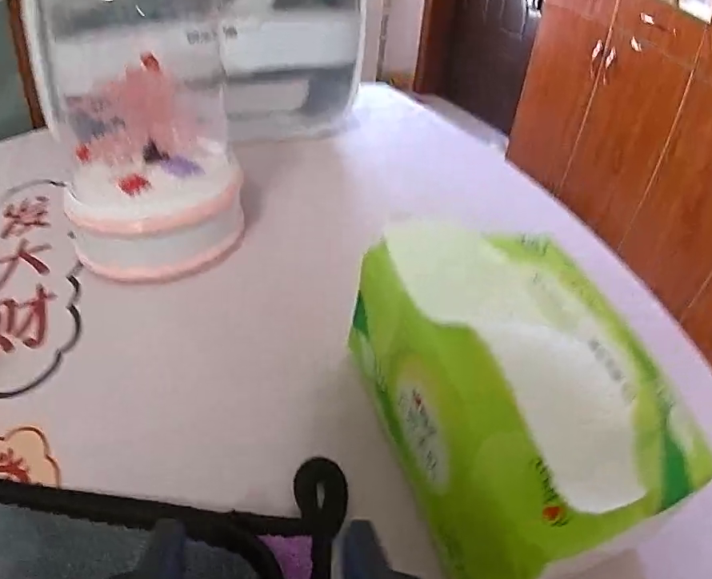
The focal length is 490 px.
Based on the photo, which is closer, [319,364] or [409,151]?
[319,364]

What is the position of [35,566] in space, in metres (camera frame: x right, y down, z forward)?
(-0.111, 0.093, 0.124)

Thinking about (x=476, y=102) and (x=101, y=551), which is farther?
(x=476, y=102)

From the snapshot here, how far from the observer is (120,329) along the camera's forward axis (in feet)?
0.73

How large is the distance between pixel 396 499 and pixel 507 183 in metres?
0.31

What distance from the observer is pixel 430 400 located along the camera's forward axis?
15.9cm

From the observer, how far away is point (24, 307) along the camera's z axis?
0.23 meters

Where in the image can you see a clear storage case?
[262,15]

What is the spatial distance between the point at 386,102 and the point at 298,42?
19.5 centimetres

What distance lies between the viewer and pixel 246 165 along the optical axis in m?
0.37

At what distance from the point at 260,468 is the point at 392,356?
0.07m

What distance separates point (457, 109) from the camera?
292.5cm

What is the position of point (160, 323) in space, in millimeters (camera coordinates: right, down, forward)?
(-97, 15, 230)

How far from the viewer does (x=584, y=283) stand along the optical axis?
19.4 centimetres

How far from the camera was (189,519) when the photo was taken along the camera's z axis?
148 millimetres

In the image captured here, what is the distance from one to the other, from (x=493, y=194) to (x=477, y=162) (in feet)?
0.19

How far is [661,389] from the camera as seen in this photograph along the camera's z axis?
6.05 inches
